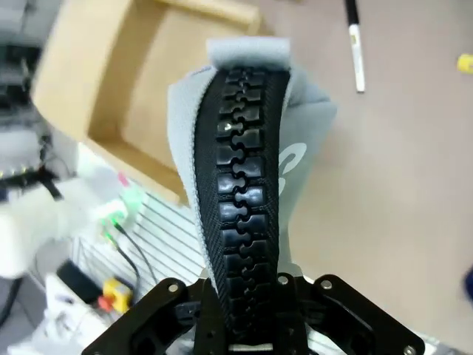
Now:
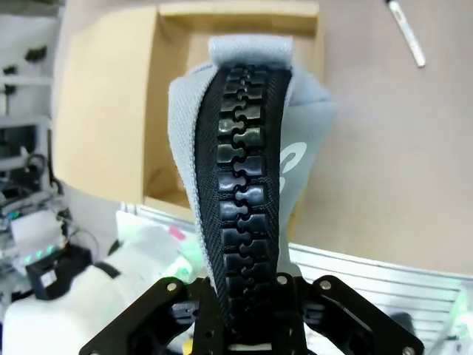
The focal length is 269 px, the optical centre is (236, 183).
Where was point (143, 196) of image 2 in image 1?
[86, 137]
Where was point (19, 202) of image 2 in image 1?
[9, 117]
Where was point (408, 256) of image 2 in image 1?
[298, 261]
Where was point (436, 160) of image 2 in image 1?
[347, 183]
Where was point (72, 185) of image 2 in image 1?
[42, 114]
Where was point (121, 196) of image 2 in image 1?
[72, 133]
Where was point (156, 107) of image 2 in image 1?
[115, 69]
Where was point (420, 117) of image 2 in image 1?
[342, 138]
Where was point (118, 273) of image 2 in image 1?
[61, 198]
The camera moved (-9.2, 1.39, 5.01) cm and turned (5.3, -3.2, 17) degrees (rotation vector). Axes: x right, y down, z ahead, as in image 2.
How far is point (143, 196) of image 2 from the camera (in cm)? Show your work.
In image 1: (86, 137)
Lens distortion: too large to triangulate
Estimated depth ≈ 30.9 cm
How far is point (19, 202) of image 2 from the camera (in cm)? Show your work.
In image 1: (9, 117)
Lens distortion: too large to triangulate
Estimated depth ≈ 151.1 cm
